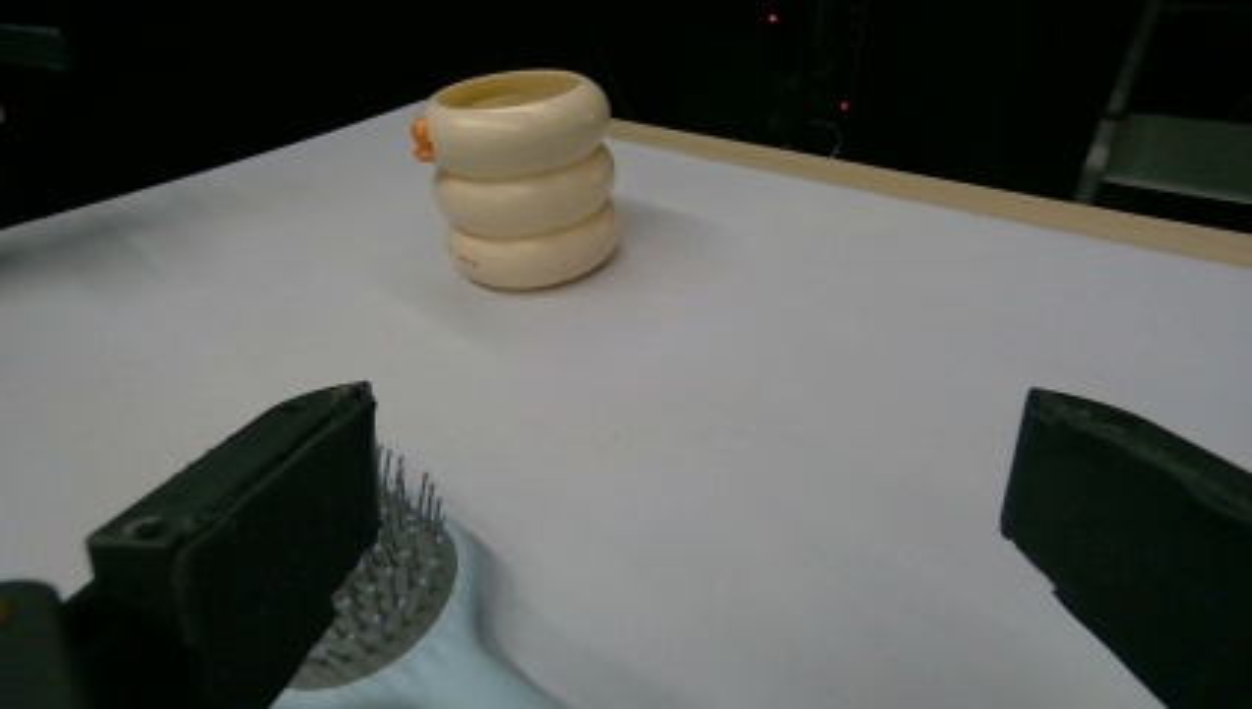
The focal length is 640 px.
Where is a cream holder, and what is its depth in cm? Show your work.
Location: (509, 125)
Edge pixels: (436, 188), (612, 171)
Apparent size = sqrt((612 - 436)**2 + (188 - 171)**2) = 177 px
True size ~ 9.4 cm
Depth = focal length * true size / apparent size = 640 * 9.4 / 177 = 34.0 cm
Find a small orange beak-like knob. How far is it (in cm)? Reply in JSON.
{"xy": [423, 152], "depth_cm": 32.9}
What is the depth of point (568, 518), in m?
0.23
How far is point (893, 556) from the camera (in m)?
0.21
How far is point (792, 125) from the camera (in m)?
1.63
